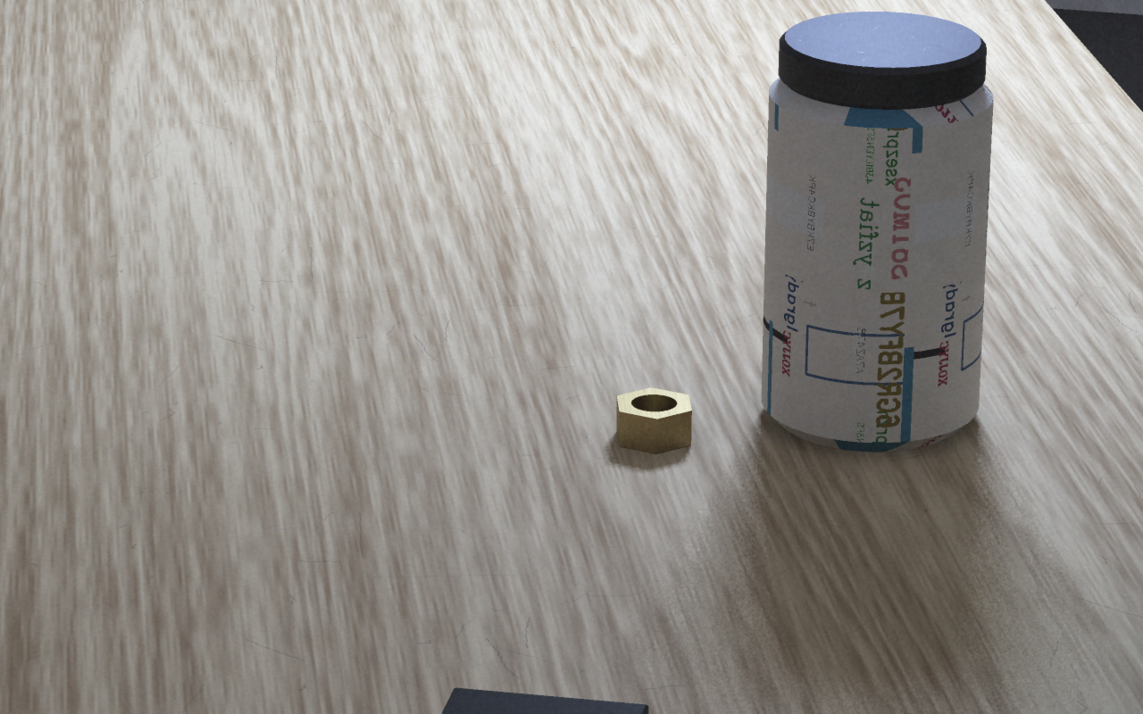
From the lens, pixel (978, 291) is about 4.4 feet away.
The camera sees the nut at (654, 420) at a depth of 4.3 feet.
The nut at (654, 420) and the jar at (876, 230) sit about 0.3 feet from each other.
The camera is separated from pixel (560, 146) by 5.4 feet.
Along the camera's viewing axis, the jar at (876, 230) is 4.2 feet out.
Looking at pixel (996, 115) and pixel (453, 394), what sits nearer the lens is pixel (453, 394).
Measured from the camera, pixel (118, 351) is 4.7 feet away.
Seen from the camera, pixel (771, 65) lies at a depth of 5.8 feet.
